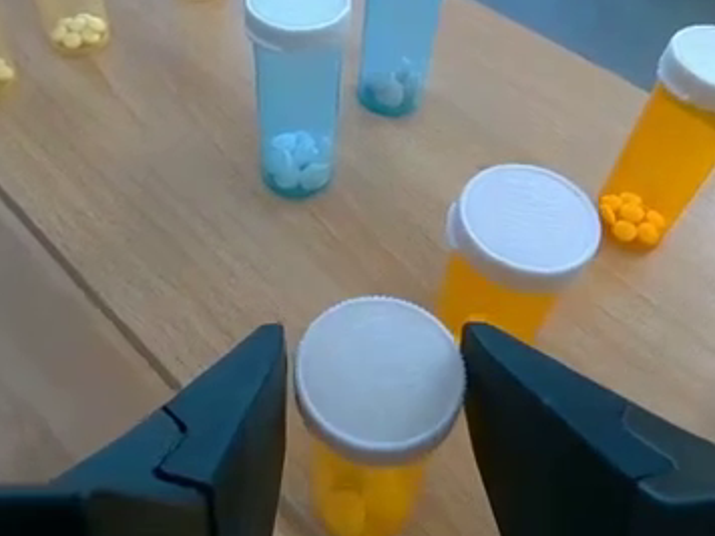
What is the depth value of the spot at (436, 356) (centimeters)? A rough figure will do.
approximately 10 cm
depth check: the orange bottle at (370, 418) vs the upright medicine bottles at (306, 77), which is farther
the upright medicine bottles
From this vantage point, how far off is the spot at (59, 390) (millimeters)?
approximately 311 mm
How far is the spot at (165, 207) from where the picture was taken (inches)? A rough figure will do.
approximately 8 in
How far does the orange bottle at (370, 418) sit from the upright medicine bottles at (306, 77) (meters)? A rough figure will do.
approximately 0.10 m
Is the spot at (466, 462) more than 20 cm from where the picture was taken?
no
